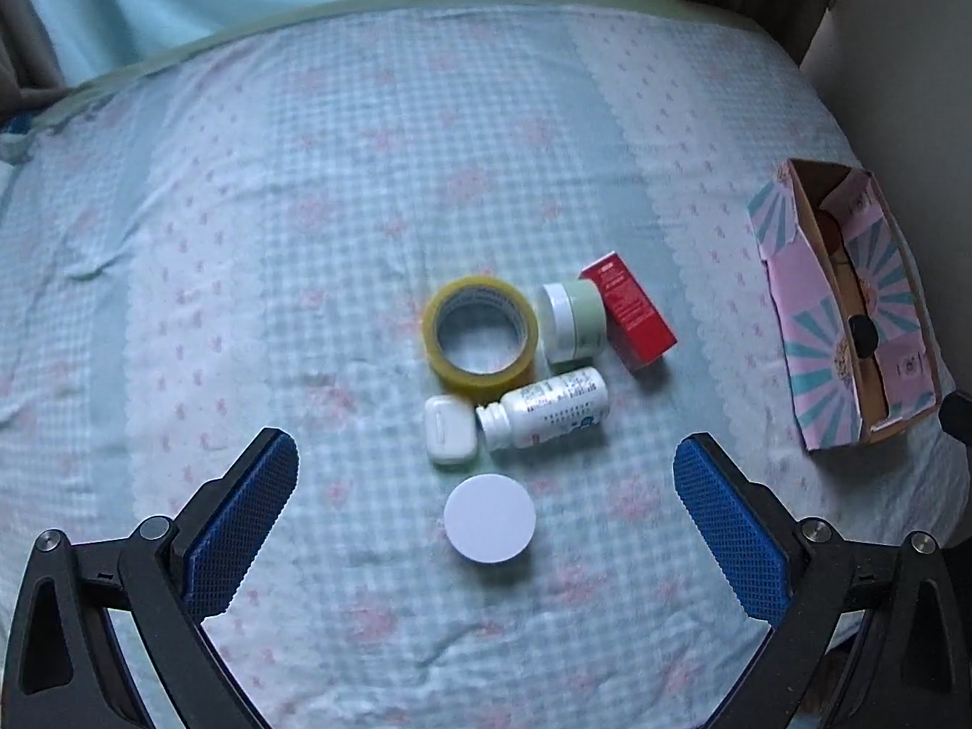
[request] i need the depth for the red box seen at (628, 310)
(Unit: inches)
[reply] 15.2 inches
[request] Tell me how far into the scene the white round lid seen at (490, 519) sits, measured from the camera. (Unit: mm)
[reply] 301 millimetres
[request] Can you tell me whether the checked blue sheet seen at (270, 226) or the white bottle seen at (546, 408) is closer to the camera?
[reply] the white bottle
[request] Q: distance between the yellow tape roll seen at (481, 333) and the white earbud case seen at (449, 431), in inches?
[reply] 3.8 inches
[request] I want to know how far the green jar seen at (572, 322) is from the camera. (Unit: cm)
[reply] 35.3 centimetres
